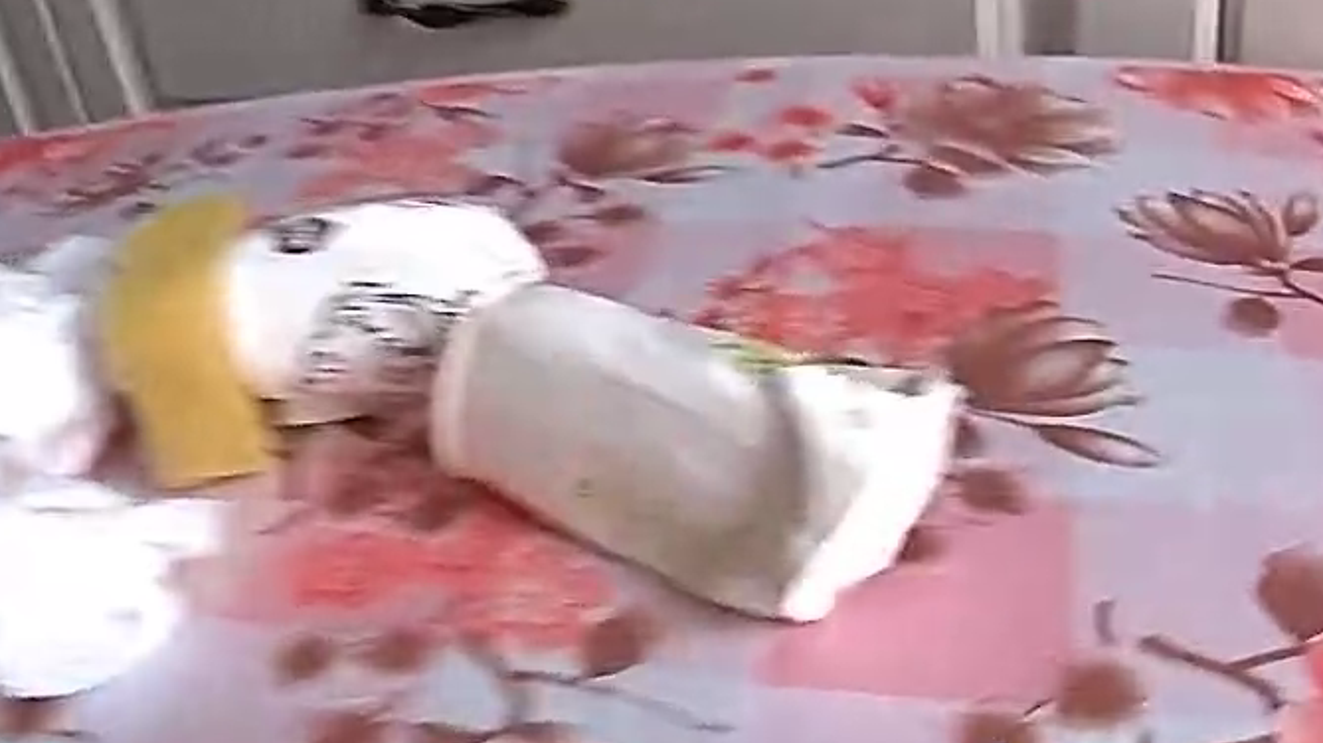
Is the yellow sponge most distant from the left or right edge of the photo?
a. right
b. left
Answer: a.
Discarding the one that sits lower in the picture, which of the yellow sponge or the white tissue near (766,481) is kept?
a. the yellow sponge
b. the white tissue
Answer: a.
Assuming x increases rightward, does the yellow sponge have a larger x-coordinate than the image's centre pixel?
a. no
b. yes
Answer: a.
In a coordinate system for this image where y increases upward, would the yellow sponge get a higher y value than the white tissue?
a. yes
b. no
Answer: a.
